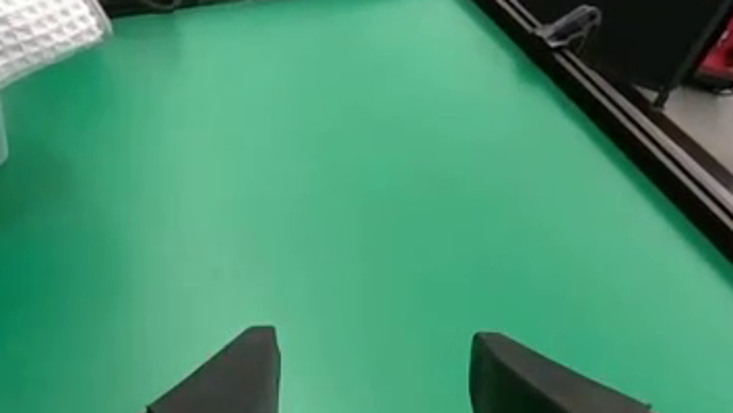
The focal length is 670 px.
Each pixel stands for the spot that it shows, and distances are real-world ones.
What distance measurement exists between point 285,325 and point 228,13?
1.013 ft

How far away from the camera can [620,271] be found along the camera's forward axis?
0.45 meters

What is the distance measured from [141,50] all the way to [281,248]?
0.22 metres

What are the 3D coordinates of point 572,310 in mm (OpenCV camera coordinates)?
(125, 64, 417)

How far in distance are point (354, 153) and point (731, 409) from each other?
0.28 metres

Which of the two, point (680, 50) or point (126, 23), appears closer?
point (126, 23)

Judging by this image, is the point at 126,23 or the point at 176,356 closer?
the point at 176,356

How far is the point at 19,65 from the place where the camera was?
0.33 m

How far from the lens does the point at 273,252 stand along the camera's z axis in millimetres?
402

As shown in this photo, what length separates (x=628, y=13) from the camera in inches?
74.97

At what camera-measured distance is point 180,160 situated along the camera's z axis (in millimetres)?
440

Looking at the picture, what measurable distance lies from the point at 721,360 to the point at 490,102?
24.9 cm

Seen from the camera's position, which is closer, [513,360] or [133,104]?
[513,360]

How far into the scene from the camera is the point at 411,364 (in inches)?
14.53

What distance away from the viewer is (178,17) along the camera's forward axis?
1.803 feet

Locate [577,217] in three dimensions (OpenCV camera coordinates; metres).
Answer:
(0.144, 0.008, 0.473)

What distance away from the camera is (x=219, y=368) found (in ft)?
0.28

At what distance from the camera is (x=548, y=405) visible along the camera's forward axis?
7.8 centimetres

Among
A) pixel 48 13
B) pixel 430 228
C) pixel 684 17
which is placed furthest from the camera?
pixel 684 17

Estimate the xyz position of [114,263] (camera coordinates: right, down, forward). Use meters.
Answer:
(-0.146, 0.033, 0.376)

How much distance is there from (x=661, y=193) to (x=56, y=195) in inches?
16.62

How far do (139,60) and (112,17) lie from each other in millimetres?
61

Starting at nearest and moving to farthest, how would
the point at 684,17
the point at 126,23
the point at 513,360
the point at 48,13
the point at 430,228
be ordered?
the point at 513,360, the point at 48,13, the point at 430,228, the point at 126,23, the point at 684,17
